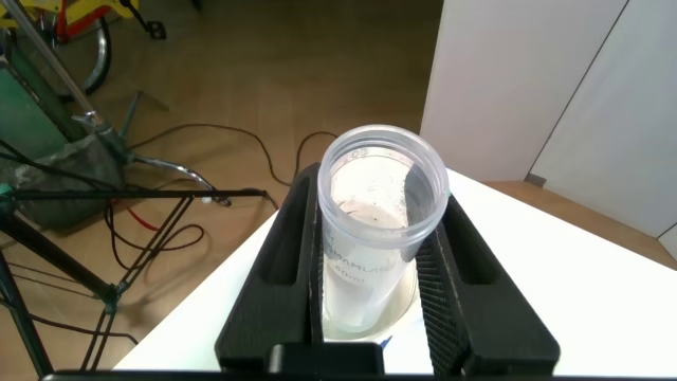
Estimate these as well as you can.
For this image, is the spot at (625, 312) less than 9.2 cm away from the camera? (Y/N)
N.
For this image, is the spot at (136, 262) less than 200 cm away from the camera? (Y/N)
Y.
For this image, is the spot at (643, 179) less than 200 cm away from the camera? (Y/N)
Y.
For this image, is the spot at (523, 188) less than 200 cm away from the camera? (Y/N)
Y.
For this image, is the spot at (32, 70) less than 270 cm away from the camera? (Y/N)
Y.
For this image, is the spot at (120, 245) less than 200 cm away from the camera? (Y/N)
Y.
